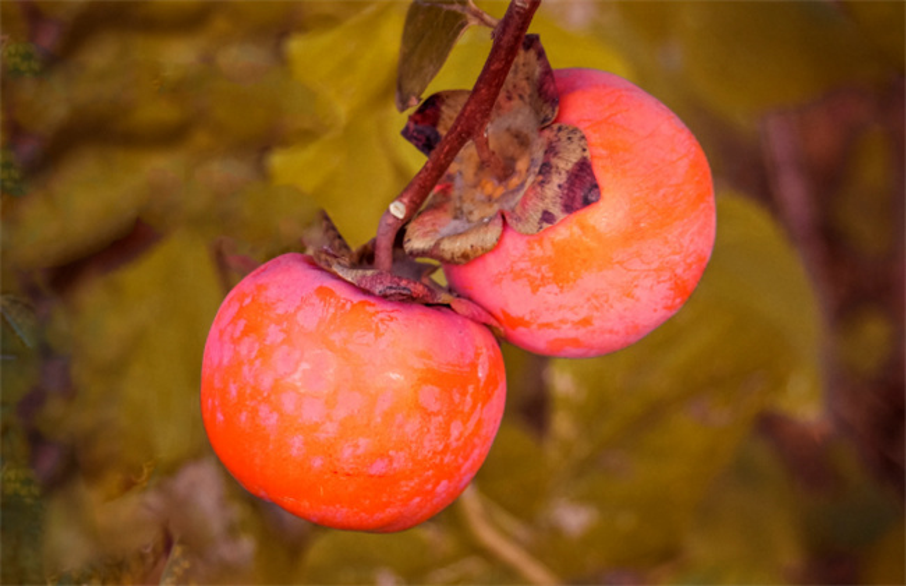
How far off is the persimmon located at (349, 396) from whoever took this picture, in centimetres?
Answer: 28 cm
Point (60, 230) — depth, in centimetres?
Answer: 35 cm
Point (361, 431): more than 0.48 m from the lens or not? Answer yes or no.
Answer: no
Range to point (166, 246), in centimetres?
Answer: 38 cm
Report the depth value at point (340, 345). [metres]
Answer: 0.28 m
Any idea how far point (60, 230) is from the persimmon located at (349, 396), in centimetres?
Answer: 12 cm
